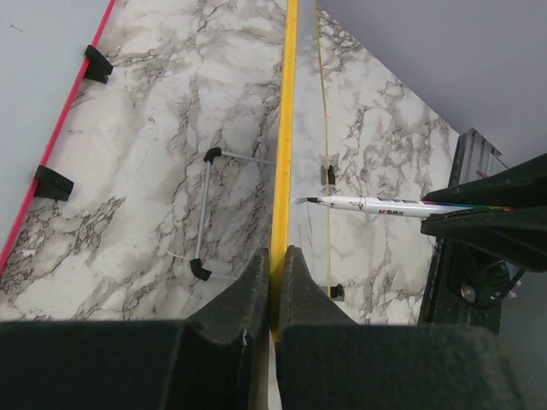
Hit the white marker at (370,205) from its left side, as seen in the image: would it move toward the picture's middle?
no

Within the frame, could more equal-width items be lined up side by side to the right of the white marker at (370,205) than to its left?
no

